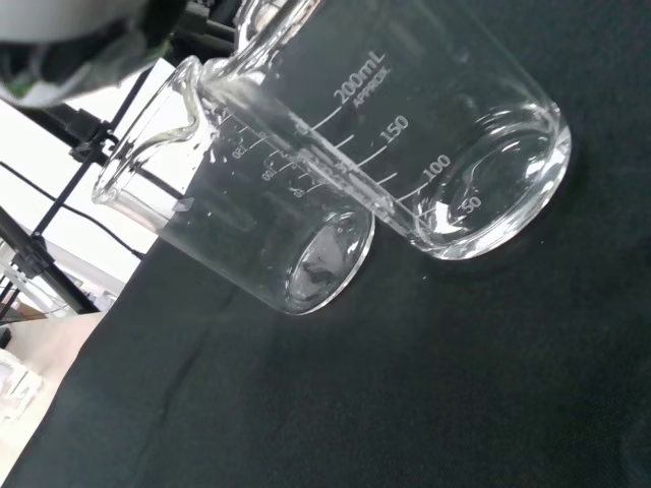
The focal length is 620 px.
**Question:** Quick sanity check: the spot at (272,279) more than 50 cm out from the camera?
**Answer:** no

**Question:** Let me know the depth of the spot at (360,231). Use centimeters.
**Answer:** 26.4 cm

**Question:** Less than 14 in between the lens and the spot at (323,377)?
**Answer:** yes

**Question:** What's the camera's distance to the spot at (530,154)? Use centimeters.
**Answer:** 18.9 cm

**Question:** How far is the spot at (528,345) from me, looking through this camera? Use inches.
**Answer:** 6.4 in

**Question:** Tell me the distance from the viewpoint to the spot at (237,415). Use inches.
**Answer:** 10.2 in

